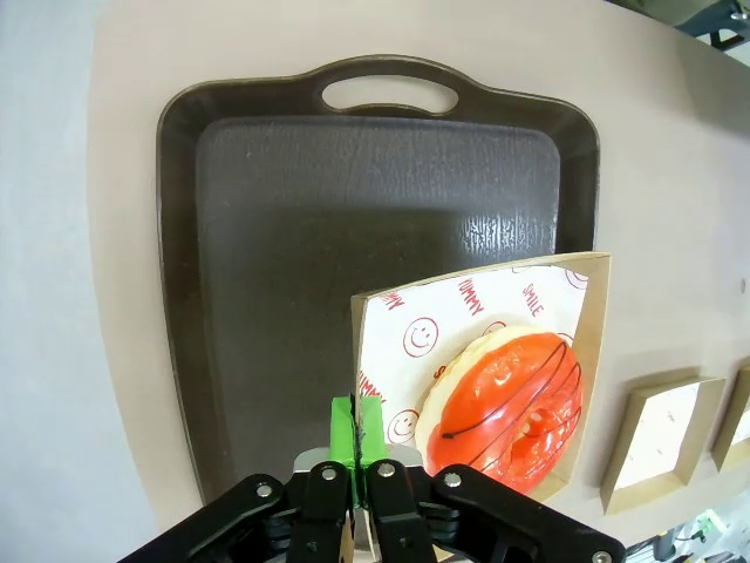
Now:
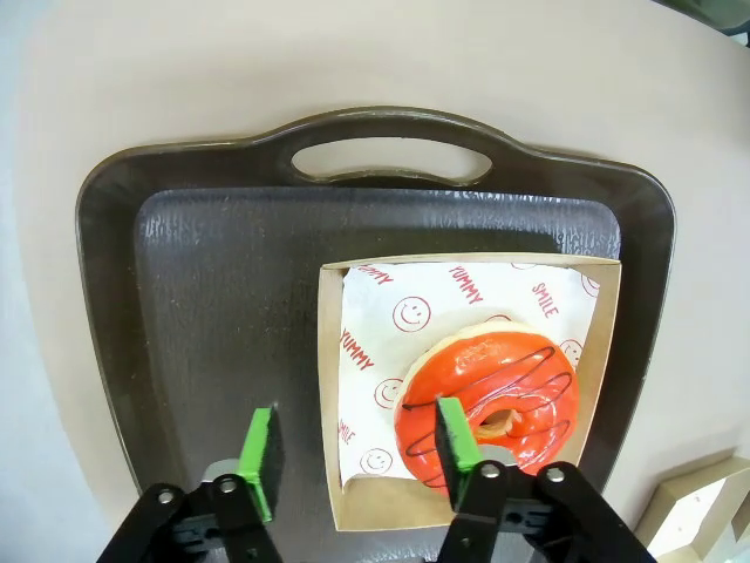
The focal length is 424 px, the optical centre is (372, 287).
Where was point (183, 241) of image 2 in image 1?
[235, 155]
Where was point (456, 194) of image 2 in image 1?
[434, 121]
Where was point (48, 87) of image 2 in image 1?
[127, 44]
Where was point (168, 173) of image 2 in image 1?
[230, 102]
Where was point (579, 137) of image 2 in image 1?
[523, 86]
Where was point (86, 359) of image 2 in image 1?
[137, 261]
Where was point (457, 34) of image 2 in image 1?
[433, 17]
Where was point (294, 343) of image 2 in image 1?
[317, 233]
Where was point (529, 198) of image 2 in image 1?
[487, 126]
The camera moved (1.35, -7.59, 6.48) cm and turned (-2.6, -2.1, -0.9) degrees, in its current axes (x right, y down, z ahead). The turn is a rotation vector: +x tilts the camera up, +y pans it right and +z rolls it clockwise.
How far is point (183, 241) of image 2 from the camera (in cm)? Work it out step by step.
Match in image 1: (235, 155)
Lens distortion: too large to triangulate
Depth by eye ≈ 19.1 cm
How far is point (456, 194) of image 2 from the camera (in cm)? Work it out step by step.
Match in image 1: (434, 121)
Lens distortion: too large to triangulate
Depth by eye ≈ 19.1 cm
